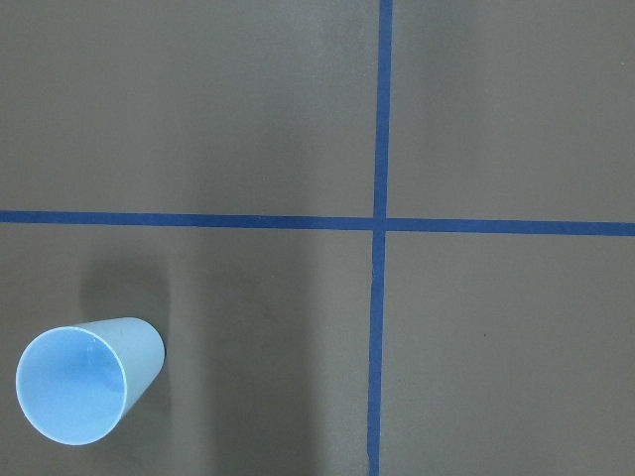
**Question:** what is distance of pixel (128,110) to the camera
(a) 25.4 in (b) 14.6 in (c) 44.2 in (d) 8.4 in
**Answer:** (b)

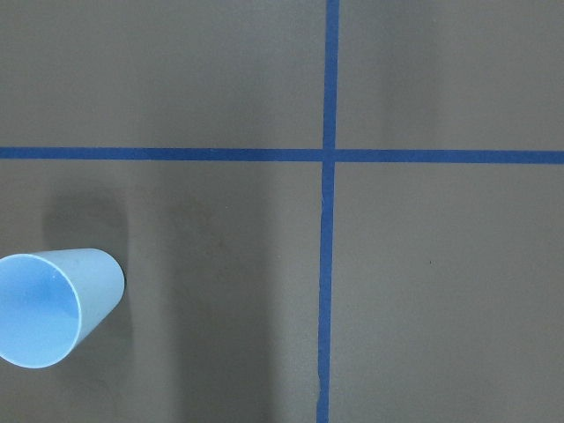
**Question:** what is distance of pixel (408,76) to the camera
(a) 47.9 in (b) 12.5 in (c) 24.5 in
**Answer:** (b)

